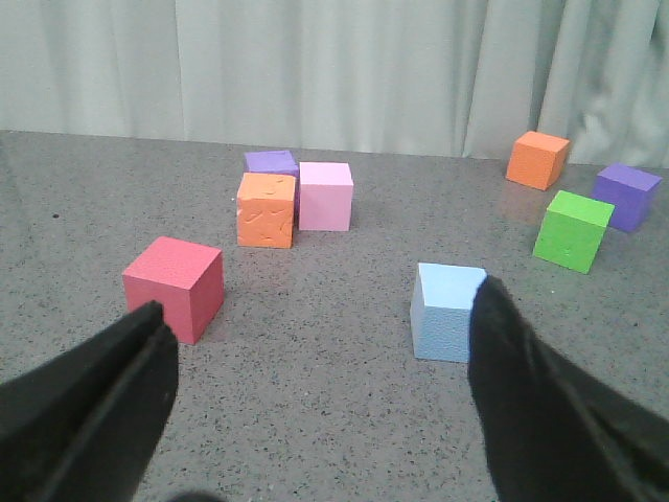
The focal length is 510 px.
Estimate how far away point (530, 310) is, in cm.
50.7
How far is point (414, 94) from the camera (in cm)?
77.3
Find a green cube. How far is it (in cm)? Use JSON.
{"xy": [575, 224], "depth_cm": 54.8}
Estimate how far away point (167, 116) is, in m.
0.792
